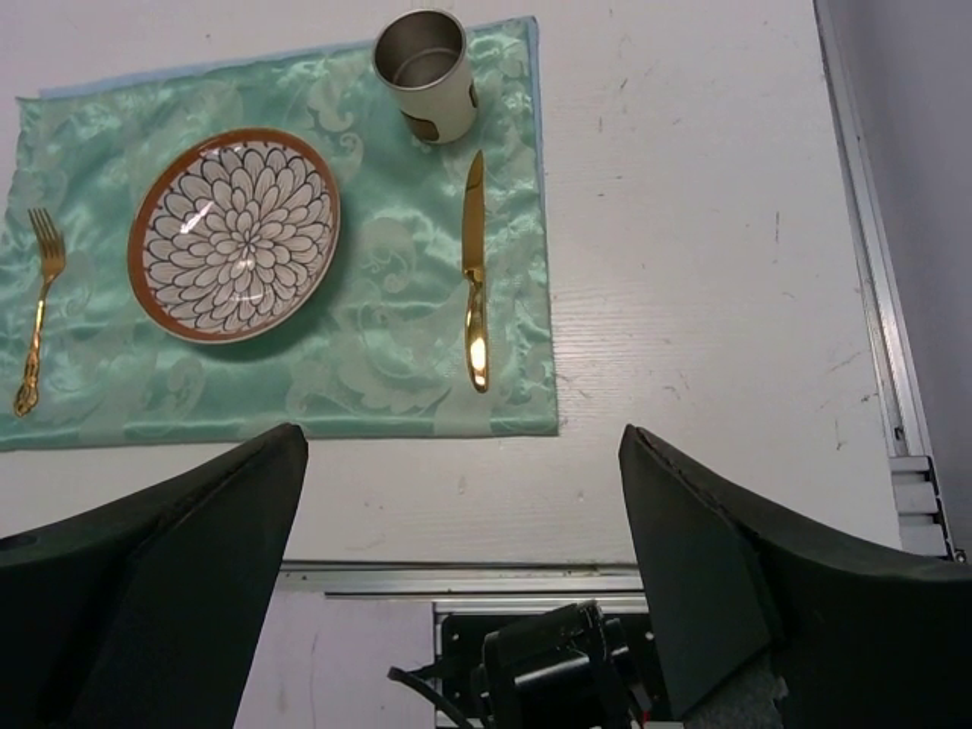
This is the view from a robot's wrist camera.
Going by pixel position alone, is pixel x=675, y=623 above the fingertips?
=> no
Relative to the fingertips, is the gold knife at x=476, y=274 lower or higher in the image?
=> higher
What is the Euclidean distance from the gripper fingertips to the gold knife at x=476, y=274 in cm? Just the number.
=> 36.9
